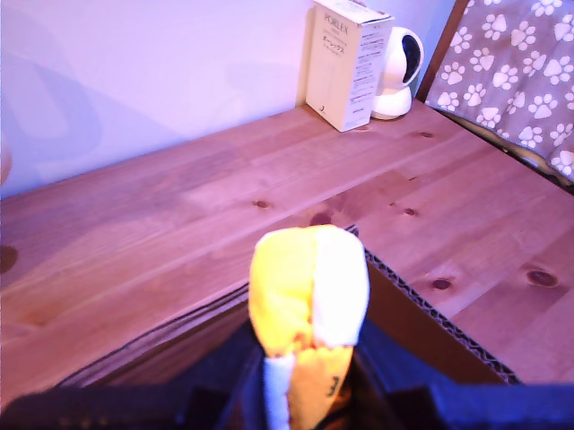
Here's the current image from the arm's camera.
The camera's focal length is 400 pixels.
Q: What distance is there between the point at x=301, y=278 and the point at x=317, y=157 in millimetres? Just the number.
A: 455
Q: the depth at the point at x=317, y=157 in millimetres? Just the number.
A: 532
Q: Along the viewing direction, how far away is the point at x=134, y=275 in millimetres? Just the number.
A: 384
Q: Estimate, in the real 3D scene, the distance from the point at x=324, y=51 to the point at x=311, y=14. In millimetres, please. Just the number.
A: 48
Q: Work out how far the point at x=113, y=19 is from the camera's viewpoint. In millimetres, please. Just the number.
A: 401
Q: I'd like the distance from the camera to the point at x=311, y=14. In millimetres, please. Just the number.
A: 528
